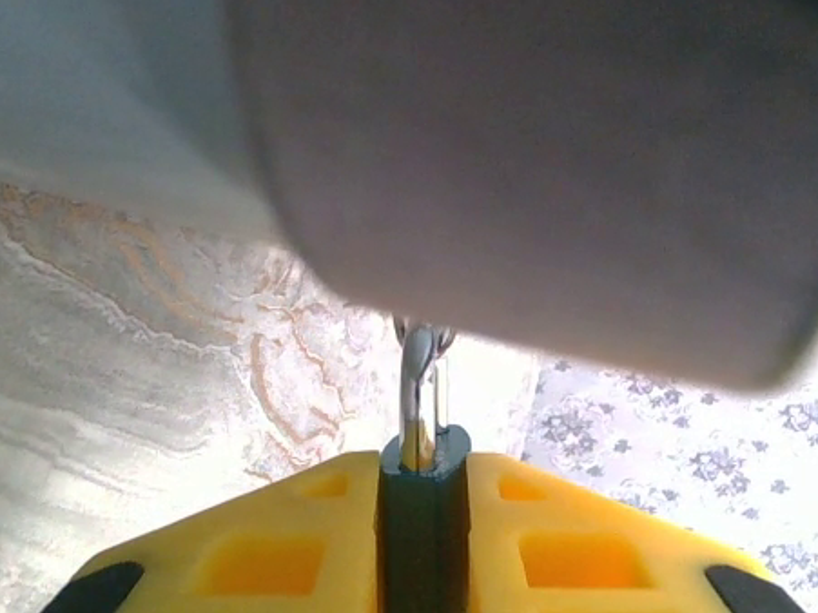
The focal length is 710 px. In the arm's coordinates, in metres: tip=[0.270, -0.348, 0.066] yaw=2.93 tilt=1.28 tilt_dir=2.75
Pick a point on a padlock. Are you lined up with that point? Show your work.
Padlock: at (421, 561)
Where the gripper would land, going straight down: (86, 396)
Offset right in the image ~ -0.013 m (measured in the arm's xy plane; from this camera angle, the point appears right of the landing spot)
Offset up in the image ~ 0.007 m (measured in the arm's xy plane; from this camera angle, the point appears below the landing spot)
Image right, in the arm's axes = (cos(yaw), sin(yaw)) = (cos(2.93), sin(2.93)) = (-0.978, 0.210)
Image up, in the arm's axes = (-sin(yaw), cos(yaw)) = (-0.210, -0.978)
Move = offset right * image right + offset up * image up = -0.013 * (-0.978, 0.210) + 0.007 * (-0.210, -0.978) = (0.011, -0.010) m
Goal = tip + move = (0.270, -0.348) + (0.011, -0.010) = (0.281, -0.358) m
Distance to move = sqrt(0.011**2 + (-0.010)**2) = 0.015 m
Lined up (within 0.02 m)? 0.015 < 0.02, so yes
